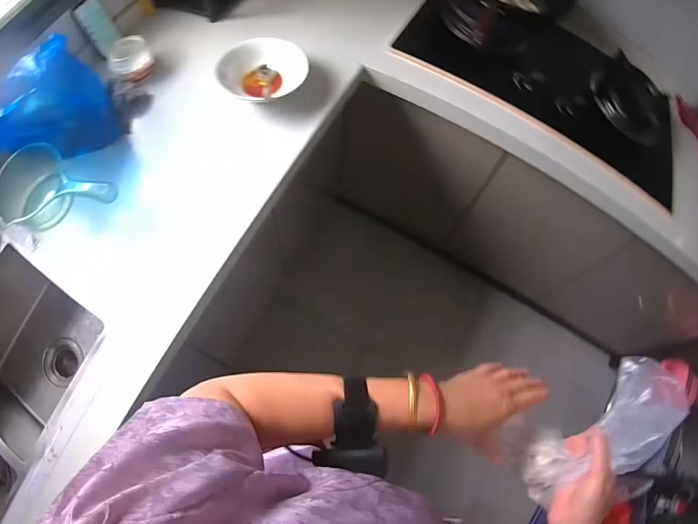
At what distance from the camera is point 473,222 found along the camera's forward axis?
1244 mm

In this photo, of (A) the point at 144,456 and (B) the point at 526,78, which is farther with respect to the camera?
(B) the point at 526,78

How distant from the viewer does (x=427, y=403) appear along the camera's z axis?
36.7cm

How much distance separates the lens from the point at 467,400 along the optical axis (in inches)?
15.06

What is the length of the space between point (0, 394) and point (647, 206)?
1569mm

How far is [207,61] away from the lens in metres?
0.797

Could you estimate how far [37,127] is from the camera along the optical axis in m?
0.623

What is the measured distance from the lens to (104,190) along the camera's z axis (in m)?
0.595

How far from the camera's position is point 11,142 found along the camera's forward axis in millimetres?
595

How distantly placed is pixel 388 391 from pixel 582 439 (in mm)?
230

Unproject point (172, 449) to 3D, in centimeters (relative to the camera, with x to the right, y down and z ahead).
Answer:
(-10.1, 11.1, 21.6)

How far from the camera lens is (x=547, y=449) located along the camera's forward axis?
41.6cm

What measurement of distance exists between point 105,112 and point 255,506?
0.788m

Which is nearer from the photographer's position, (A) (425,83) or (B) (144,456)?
(B) (144,456)

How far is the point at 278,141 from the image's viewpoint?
2.471 feet

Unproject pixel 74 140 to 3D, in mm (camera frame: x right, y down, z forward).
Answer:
(-533, -241, 681)

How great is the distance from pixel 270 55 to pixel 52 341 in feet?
2.606

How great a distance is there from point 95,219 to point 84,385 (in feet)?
1.121

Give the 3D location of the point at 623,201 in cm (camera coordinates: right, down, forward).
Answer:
(62.5, -13.1, 80.4)

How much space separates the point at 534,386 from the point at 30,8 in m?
1.084
